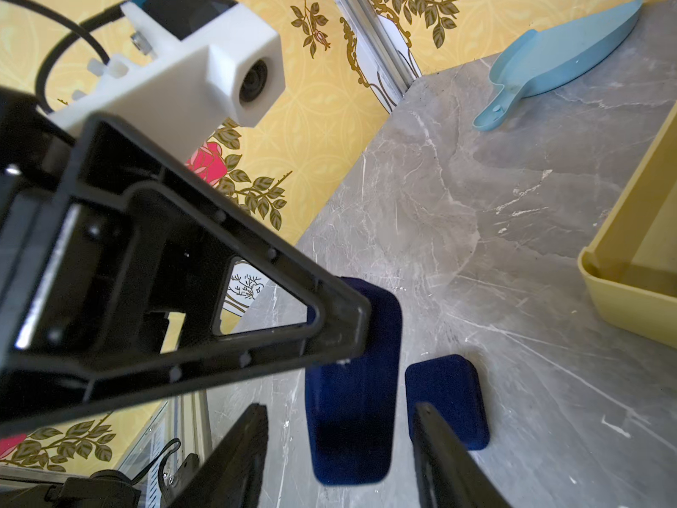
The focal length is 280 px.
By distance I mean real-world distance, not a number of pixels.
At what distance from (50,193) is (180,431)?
544 mm

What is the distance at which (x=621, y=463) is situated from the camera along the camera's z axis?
0.158 metres

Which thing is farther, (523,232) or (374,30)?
(374,30)

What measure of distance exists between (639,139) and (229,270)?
0.341 meters

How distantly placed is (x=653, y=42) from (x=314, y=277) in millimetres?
426

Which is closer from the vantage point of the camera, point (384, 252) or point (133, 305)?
point (133, 305)

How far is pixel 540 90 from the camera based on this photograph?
1.116 ft

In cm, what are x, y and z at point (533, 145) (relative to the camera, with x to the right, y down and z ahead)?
(21.2, -11.0, 31.5)

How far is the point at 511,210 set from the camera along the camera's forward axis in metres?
0.290

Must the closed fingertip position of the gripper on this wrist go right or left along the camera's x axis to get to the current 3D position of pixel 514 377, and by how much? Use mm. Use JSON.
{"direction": "right", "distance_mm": 130}

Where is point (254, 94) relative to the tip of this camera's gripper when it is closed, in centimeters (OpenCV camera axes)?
(-3.8, -12.0, 3.7)

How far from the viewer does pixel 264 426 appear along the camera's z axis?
9.9 cm

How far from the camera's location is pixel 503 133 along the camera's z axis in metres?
0.356

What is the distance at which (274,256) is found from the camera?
82 mm

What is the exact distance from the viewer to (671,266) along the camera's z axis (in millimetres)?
186

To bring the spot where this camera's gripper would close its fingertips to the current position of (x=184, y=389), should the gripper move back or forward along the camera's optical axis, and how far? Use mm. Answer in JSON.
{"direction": "back", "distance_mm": 26}

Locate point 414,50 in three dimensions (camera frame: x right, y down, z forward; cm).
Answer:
(15.4, -38.7, 58.8)

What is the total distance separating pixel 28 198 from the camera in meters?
0.062

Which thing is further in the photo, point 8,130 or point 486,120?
point 486,120

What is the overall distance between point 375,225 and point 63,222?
38.9cm

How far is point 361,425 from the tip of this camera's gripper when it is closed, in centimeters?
1.3

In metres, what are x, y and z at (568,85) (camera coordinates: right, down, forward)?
(0.259, -0.178, 0.328)

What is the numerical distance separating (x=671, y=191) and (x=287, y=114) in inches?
21.35

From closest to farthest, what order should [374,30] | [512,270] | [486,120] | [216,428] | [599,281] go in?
[599,281] < [512,270] < [486,120] < [216,428] < [374,30]

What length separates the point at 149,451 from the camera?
521 mm

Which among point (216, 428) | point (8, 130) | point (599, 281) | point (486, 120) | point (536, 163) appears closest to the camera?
point (8, 130)

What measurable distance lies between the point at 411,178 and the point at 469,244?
16.7 cm
